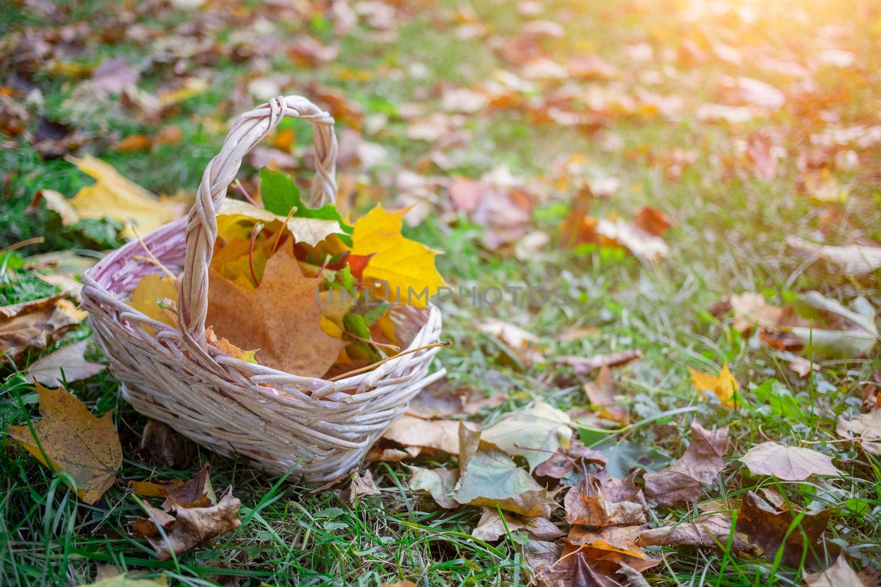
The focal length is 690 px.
- how wide is the wicker basket located at (235, 384), more than 50 centimeters?
= no
- For this image, determine the depth of the leaf in basket located at (275, 318). Report lengths in centimetres. Just the number.
= 67.4
- Estimate the distance between the camera and the yellow maple leaf located at (73, 442). Report lengths in centimetres. Just the number.
= 62.2
- Need depth of the basket handle located at (220, 184) from the camera. Report lengths in centimetres. Just the number.
= 55.7
